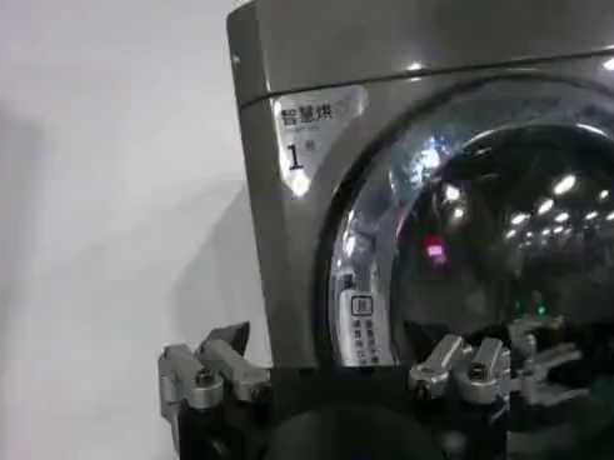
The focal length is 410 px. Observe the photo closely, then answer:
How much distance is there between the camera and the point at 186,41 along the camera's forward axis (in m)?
1.334

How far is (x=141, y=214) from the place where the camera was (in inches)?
47.47

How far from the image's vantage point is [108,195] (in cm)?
120.8

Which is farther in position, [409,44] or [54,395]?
[54,395]

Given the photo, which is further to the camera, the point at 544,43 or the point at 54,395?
the point at 54,395

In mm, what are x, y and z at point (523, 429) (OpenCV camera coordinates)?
(281, 259, 526)

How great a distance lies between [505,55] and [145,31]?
117.3 cm

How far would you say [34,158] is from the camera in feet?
3.976

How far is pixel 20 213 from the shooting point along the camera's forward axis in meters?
1.173

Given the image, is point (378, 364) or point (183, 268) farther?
point (183, 268)

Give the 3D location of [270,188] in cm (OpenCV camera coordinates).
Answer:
(-4.6, -5.3, 53.0)

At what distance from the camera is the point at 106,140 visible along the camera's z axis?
1.244 m

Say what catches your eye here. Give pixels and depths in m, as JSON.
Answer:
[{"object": "door", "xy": [535, 236], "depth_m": 0.575}]

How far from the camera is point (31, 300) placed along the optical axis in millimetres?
1123

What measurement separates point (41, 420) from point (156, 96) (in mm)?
959

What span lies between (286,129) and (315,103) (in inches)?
1.95

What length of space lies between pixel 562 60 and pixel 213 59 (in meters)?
1.050

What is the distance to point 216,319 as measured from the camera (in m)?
1.157
